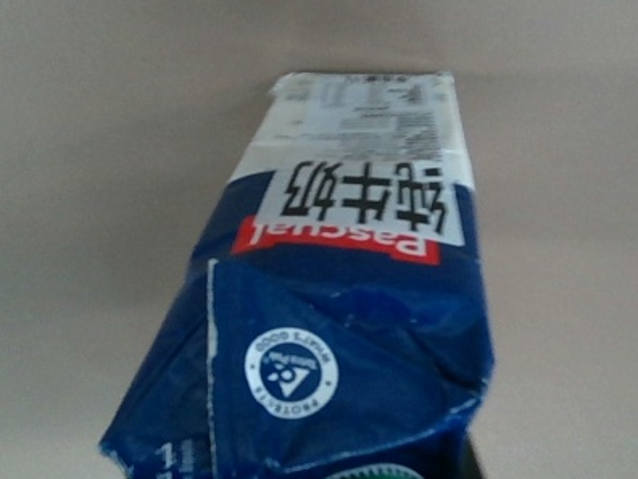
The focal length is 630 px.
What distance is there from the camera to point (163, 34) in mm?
268

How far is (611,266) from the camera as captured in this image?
0.306 meters

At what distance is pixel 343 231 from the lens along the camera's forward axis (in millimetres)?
144

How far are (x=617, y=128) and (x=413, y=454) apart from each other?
21.6 centimetres

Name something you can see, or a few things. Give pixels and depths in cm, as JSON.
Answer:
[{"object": "milk", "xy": [345, 307], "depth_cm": 12.4}]

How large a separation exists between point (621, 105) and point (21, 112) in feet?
0.885

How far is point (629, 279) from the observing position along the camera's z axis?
308 mm

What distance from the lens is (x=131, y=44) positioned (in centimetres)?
27.1

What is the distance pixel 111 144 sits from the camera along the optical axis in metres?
0.296

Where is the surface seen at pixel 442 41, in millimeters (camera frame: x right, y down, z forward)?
(52, -84, 258)

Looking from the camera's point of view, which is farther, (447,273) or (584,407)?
(584,407)

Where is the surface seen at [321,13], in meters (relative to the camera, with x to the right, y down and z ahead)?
(0.001, -0.094, 0.258)

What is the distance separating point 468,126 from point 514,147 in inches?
0.95

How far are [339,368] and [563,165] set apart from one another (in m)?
0.206

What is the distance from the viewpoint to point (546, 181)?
285mm

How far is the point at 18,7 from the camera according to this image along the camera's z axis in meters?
0.268

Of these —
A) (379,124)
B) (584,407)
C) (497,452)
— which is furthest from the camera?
(497,452)

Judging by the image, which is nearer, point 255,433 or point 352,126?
point 255,433
